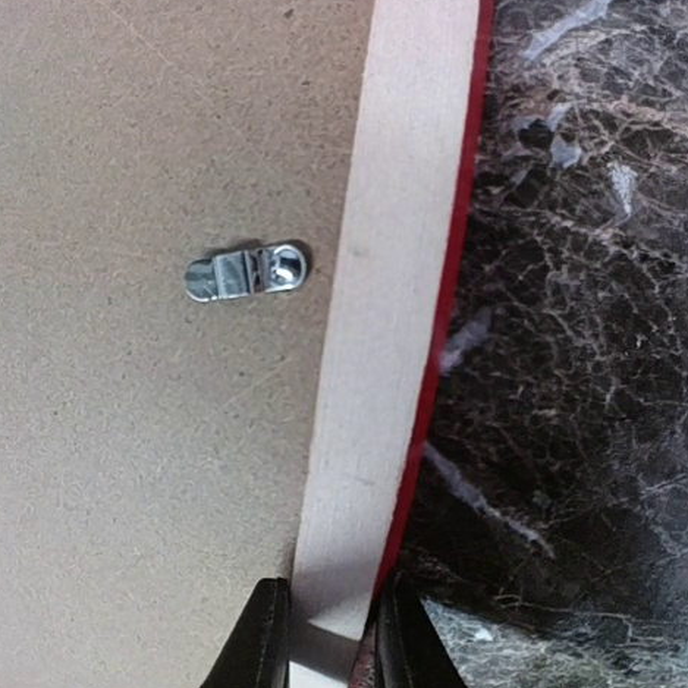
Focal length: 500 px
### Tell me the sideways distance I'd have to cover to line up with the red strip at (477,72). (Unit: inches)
Right by 0.9 in

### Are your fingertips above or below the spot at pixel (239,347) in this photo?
Below

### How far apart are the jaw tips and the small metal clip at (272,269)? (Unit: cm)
6.6 cm

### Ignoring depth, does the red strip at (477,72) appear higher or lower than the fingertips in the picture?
Higher

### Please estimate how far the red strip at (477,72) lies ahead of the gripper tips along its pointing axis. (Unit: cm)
2.1 cm

